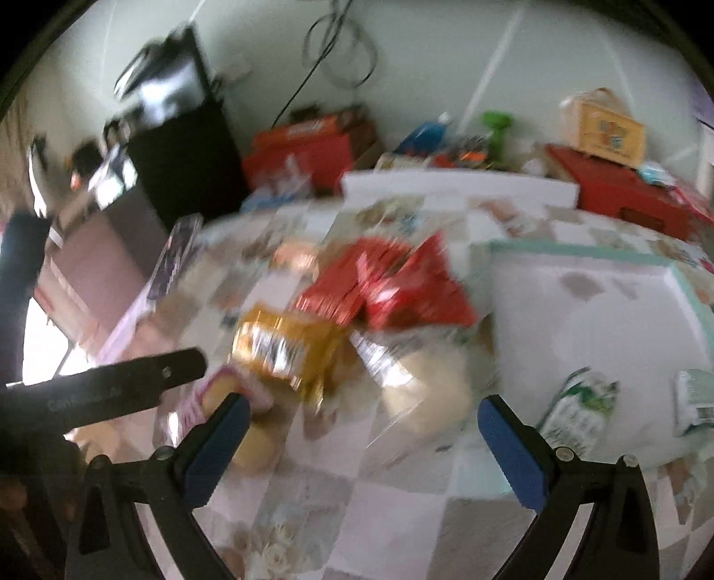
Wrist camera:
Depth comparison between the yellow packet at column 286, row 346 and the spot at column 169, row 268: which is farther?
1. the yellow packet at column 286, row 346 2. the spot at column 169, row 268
2
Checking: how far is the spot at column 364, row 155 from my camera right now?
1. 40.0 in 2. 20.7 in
2
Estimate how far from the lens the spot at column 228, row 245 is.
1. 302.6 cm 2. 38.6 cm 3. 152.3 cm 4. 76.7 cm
2
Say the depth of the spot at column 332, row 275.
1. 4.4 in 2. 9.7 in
2
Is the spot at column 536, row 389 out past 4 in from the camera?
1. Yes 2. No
1
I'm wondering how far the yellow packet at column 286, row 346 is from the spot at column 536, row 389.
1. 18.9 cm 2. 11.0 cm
1
